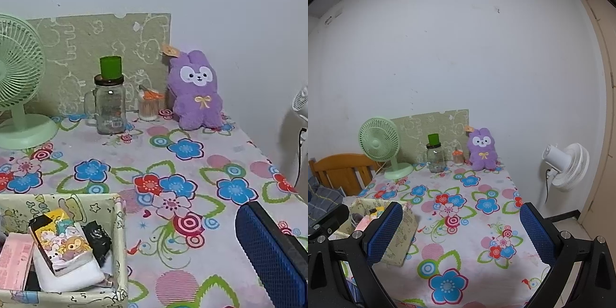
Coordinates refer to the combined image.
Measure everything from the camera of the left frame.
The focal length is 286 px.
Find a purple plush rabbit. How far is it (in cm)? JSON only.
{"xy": [194, 90], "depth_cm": 70.4}
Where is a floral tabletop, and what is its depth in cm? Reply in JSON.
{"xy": [205, 164], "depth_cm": 56.8}
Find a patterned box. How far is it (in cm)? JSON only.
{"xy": [48, 305], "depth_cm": 22.5}
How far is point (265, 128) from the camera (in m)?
0.910
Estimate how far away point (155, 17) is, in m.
0.741
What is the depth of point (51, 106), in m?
0.821
